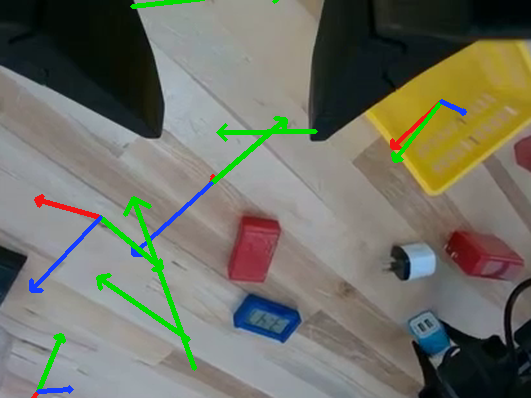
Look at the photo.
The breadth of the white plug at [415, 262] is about four centimetres.
